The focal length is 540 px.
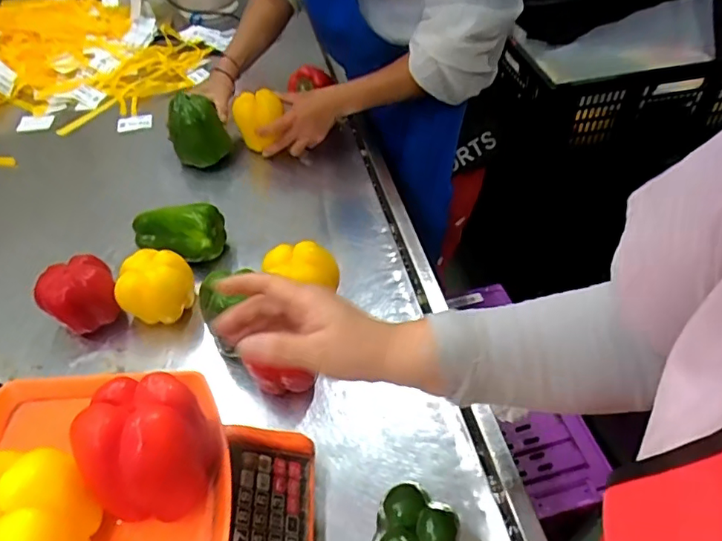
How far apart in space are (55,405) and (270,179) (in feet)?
1.612

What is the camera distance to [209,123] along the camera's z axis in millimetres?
844

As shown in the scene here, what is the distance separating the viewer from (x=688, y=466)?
22.2 cm

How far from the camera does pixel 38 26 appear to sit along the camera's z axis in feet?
3.635

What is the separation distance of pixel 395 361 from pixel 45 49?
1081mm

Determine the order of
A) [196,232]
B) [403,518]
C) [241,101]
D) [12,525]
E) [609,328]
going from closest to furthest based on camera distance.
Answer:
[12,525]
[609,328]
[403,518]
[196,232]
[241,101]

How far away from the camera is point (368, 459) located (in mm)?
549

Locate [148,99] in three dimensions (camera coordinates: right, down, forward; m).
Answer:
(-0.401, -0.322, 1.012)

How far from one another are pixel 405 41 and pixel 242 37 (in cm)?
38.3

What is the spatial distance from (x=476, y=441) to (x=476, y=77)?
504mm

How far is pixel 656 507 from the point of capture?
231 mm

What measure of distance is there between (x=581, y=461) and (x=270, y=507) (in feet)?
1.641

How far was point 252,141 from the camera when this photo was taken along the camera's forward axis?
0.891 meters

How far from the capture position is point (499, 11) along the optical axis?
689mm

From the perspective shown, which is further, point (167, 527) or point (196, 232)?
point (196, 232)

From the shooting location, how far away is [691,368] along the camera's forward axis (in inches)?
9.71

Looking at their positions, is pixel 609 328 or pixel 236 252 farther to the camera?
pixel 236 252

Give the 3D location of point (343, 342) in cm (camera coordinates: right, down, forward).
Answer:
(-1.3, 5.2, 38.5)

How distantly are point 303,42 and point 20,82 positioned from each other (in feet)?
1.852

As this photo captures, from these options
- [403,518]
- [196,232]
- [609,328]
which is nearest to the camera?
[609,328]

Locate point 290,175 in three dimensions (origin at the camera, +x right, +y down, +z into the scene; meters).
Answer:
(-0.116, -0.155, 0.877)

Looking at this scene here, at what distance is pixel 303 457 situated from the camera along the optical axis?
0.514m

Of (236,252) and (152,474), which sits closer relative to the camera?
(152,474)
